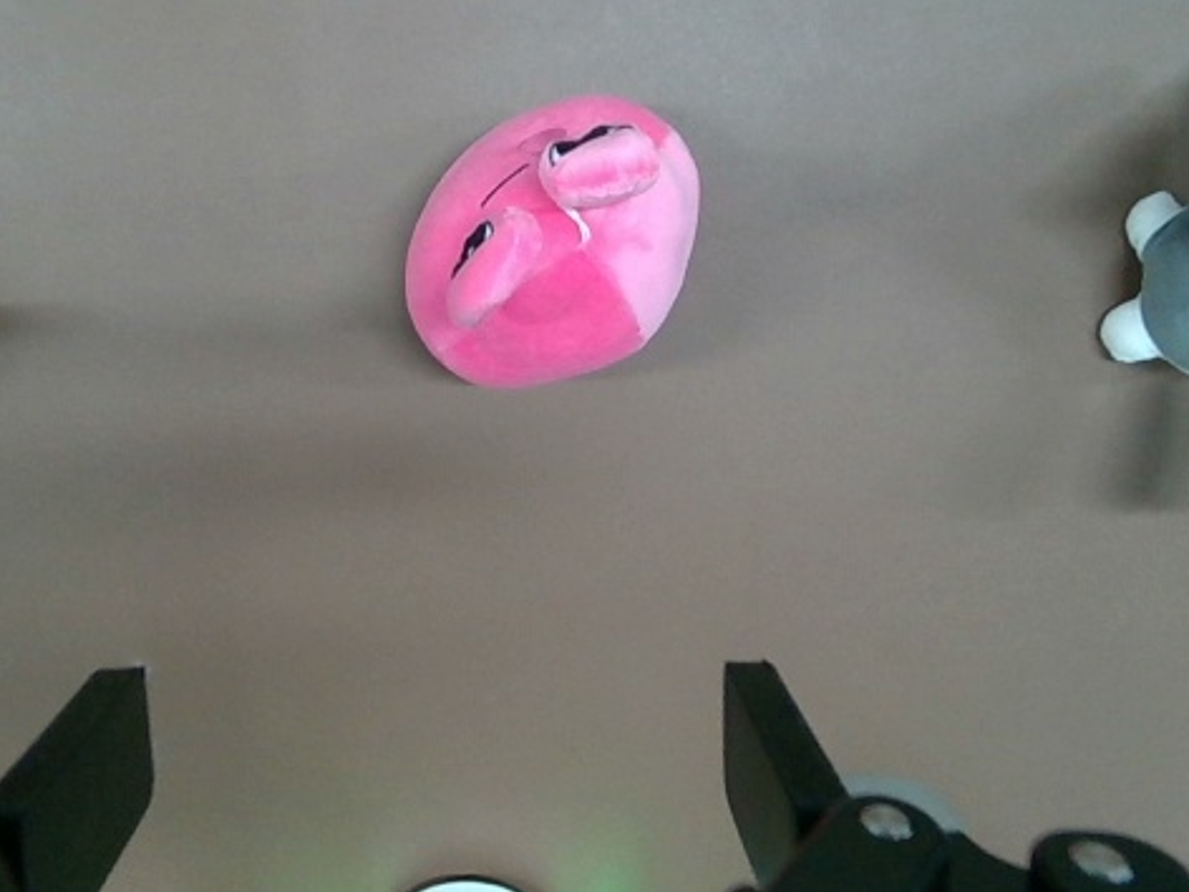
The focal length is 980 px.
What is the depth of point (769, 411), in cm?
65.9
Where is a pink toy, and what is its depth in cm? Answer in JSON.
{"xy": [555, 240], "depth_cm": 49.3}
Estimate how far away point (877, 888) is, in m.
0.09
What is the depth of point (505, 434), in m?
0.67
